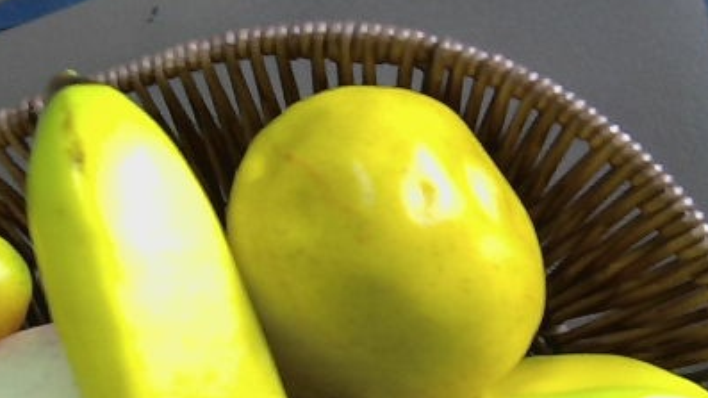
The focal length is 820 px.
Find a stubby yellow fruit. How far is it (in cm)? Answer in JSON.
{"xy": [386, 243], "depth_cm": 15.9}
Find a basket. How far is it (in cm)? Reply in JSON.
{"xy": [642, 282], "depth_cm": 19.9}
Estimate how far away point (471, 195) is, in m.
0.17
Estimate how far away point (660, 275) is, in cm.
19.4
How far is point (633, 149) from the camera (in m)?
0.19
